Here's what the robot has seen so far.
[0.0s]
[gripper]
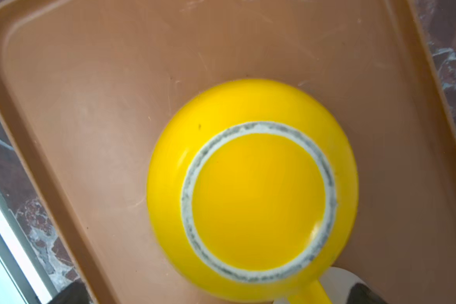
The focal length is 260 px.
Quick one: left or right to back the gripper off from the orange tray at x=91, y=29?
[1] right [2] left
[1] right
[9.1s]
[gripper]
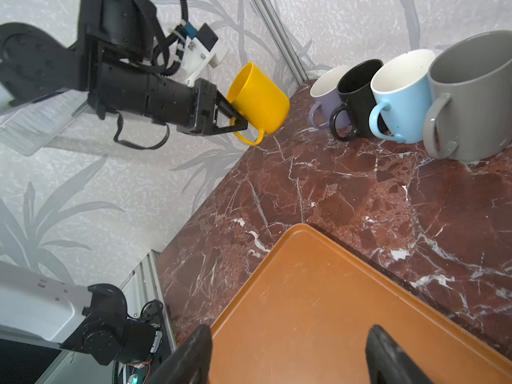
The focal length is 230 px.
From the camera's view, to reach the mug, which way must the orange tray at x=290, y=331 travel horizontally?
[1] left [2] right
[2] right
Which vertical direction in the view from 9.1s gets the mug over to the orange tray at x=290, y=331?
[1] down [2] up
[1] down
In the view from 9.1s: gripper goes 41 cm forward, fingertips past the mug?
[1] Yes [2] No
[1] Yes
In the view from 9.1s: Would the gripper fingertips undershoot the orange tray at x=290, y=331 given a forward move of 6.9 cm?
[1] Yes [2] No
[1] Yes
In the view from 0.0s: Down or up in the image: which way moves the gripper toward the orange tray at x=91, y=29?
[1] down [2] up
[2] up
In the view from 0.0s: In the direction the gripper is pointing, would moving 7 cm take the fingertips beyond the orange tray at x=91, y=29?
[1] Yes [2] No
[2] No
